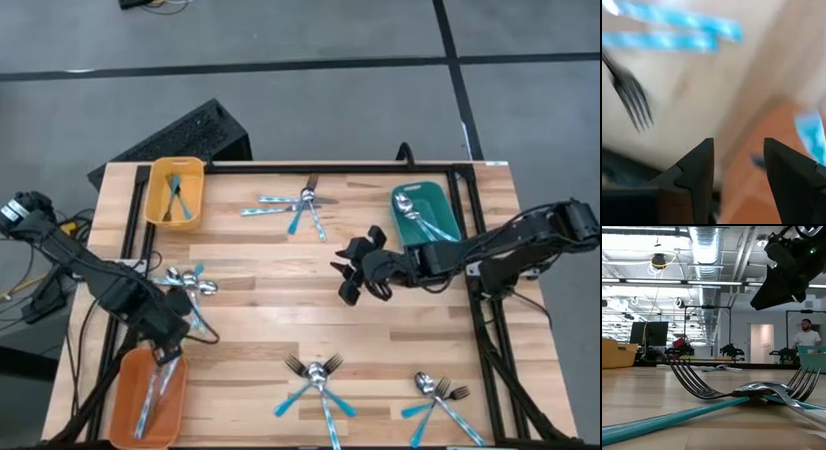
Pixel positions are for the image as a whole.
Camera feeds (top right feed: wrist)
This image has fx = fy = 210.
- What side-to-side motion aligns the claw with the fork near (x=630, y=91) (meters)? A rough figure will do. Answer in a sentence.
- The lateral offset of the fork near (x=630, y=91) from the gripper fingertips is 0.09 m to the left.
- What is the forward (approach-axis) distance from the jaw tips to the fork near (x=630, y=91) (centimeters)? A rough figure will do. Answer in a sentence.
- To be level with the fork near (x=630, y=91), the gripper must still advance 8 cm.
